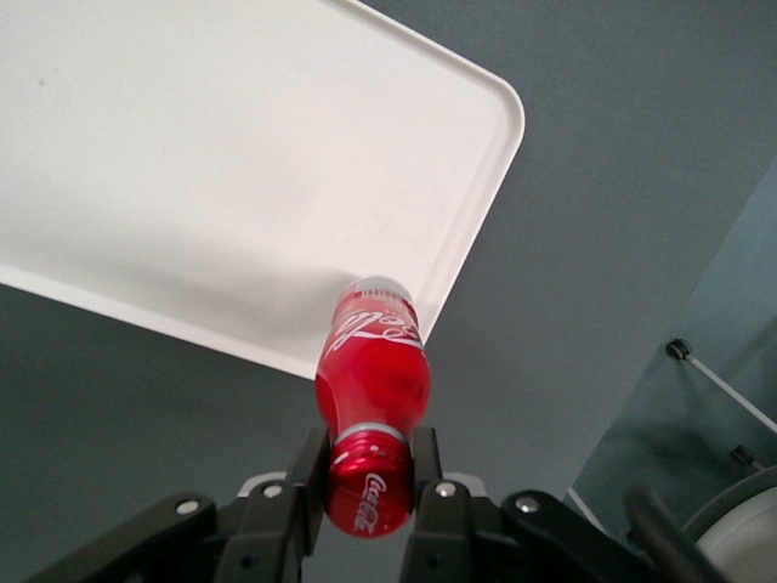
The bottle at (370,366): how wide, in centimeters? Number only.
3.9

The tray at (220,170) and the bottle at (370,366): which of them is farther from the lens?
tray

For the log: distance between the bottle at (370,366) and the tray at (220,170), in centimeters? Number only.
21.4

